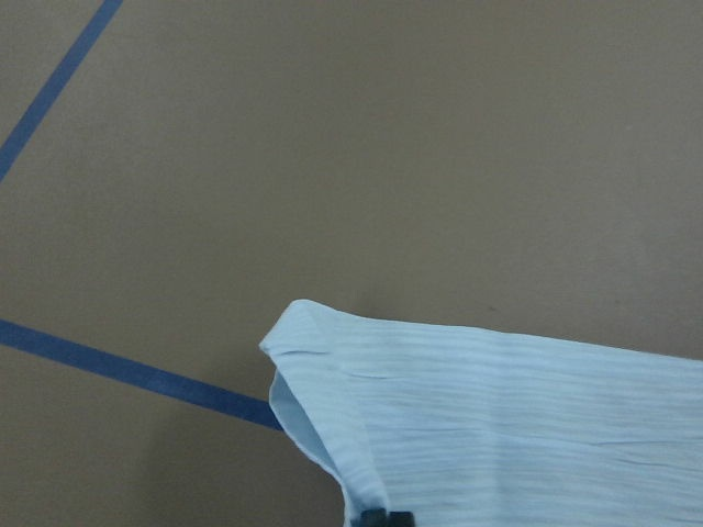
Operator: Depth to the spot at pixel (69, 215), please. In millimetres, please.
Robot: about 249 millimetres
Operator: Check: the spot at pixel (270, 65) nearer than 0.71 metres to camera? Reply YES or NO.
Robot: YES
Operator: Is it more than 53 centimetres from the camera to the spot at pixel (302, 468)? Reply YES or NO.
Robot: NO
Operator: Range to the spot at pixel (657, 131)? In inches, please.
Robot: about 12.3 inches
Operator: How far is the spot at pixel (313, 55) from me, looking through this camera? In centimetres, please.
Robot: about 30.7 centimetres
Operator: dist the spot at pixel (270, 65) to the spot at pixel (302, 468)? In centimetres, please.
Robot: about 22.2 centimetres
